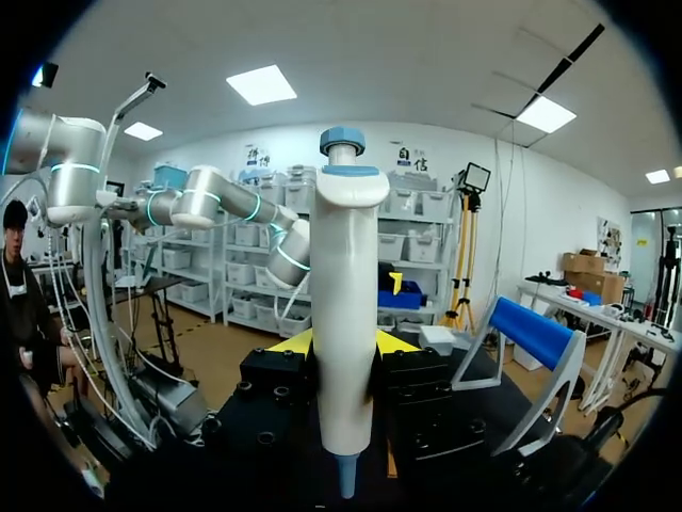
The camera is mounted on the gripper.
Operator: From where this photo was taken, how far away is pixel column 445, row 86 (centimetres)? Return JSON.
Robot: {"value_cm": 157.2}
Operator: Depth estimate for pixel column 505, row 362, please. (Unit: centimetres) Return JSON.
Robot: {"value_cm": 167.4}
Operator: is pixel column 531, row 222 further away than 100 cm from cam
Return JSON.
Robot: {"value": true}
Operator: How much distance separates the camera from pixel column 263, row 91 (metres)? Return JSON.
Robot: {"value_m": 1.826}
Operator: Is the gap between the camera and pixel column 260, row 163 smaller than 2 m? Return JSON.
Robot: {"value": false}
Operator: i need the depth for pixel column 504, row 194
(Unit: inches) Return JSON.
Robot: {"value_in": 89.6}
